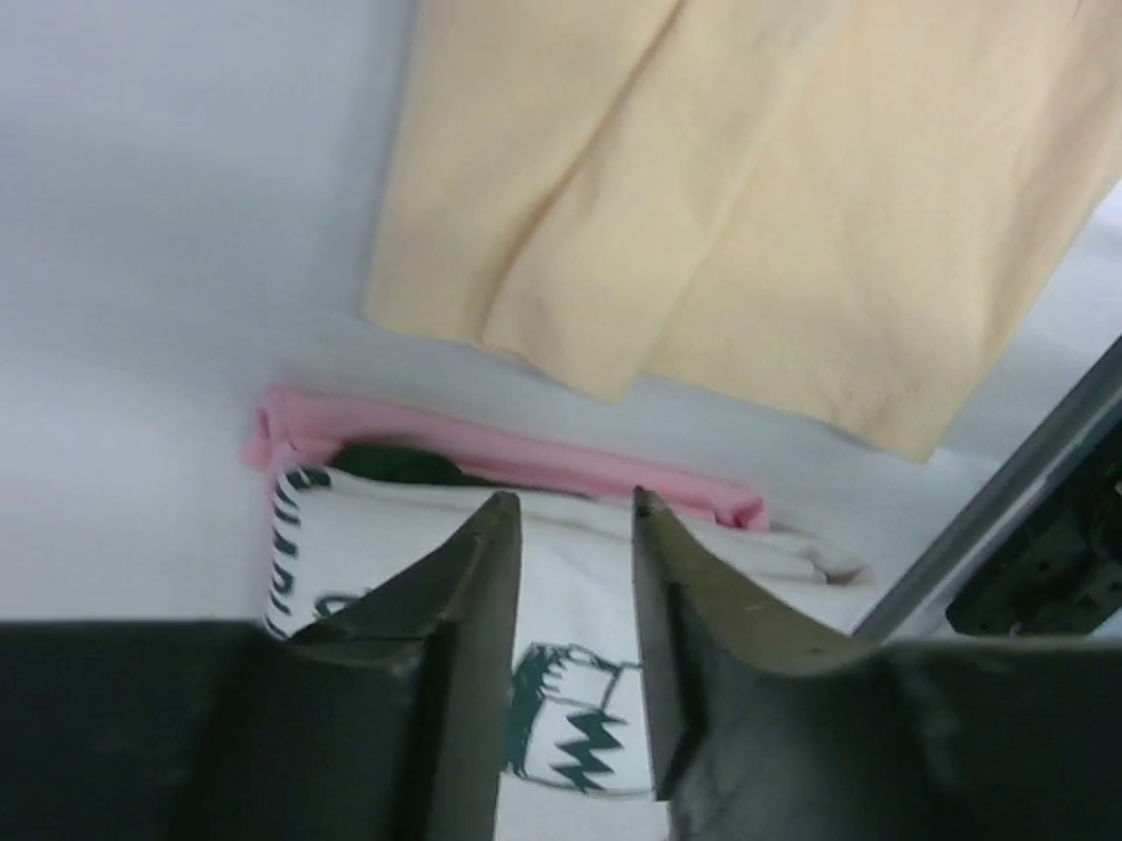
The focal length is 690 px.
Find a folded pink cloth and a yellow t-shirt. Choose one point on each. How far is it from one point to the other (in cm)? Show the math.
Folded pink cloth: at (528, 459), depth ≈ 25.6 cm
Yellow t-shirt: at (737, 211), depth ≈ 21.4 cm
Difference across the image ≈ 10.5 cm
Depth difference = 25.6 - 21.4 = 4.2 cm
Distance = √(difference across the image² + depth difference²) = √(10.5² + 4.2²) = 11.3 cm
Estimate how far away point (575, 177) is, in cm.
20.6
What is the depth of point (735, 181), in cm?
20.9
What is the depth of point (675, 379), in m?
0.247
